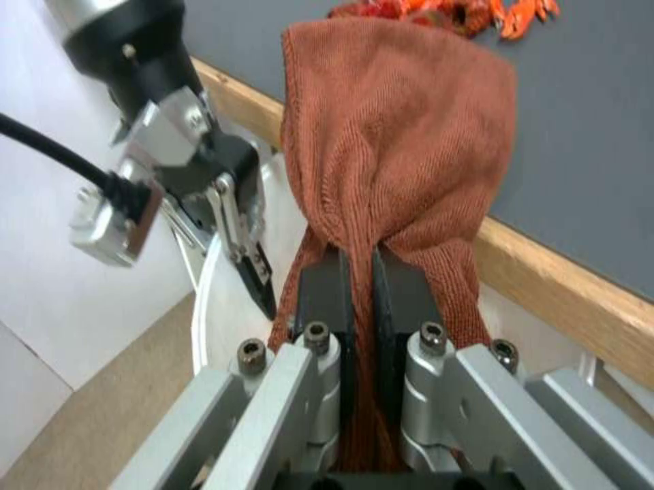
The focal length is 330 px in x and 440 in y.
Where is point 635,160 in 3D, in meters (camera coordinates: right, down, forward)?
(0.164, -0.035, 0.175)

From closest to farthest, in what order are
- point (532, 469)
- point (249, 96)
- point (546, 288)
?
1. point (532, 469)
2. point (546, 288)
3. point (249, 96)

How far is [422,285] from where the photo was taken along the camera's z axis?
10.2 cm

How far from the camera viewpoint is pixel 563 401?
0.226 feet

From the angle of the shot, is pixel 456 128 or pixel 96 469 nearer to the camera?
pixel 456 128

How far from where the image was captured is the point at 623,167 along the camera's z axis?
172mm

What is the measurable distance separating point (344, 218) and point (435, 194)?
0.143 ft

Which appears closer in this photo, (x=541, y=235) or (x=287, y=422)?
(x=287, y=422)

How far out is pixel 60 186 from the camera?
743mm

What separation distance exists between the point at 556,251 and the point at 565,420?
0.316 ft

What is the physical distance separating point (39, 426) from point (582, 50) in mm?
1243

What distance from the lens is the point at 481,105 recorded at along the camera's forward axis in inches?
6.38

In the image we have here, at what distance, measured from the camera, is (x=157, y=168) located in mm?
198

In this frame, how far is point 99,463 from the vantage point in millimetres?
877

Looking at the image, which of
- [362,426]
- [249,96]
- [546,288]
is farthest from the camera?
[249,96]

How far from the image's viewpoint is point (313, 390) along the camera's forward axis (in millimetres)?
77

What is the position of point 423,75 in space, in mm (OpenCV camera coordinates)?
(49, -66, 169)

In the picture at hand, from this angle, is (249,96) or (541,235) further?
(249,96)

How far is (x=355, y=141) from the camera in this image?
13.8 cm

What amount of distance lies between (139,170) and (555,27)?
0.323 metres

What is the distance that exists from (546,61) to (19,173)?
91.6 cm

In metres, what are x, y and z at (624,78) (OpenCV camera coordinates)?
(0.198, -0.085, 0.221)

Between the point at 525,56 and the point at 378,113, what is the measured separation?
0.174m
